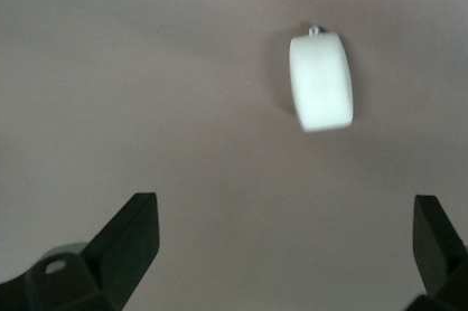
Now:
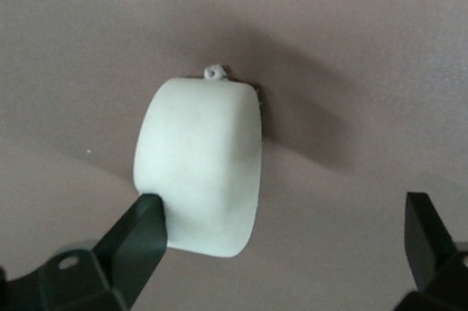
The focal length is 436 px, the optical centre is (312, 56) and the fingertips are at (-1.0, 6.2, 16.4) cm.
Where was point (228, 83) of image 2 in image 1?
[325, 35]
